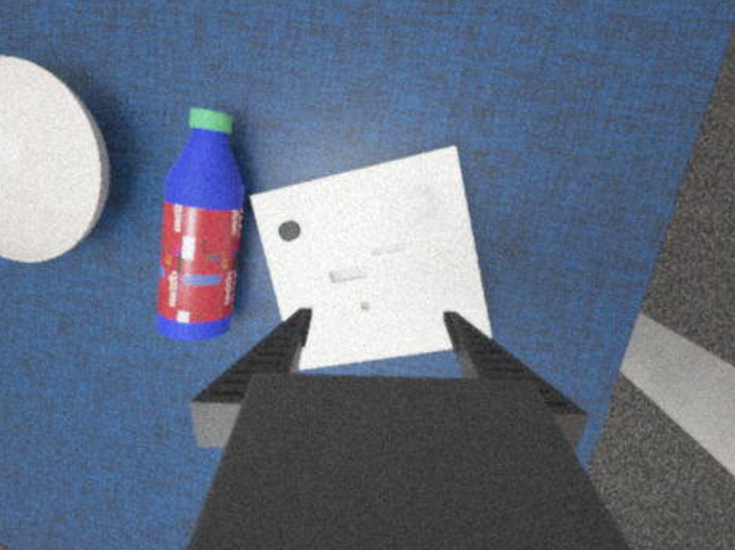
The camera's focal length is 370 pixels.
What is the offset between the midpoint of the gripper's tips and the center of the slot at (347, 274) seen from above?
0.039 m
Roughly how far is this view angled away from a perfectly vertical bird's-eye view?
16°
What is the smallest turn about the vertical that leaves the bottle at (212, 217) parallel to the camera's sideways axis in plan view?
81°
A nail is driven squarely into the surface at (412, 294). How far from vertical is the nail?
0°
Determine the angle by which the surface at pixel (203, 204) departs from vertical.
61°
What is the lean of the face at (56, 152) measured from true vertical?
90°
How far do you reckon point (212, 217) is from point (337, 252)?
0.099 m
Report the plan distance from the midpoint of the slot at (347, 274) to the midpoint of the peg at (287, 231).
0.059 m
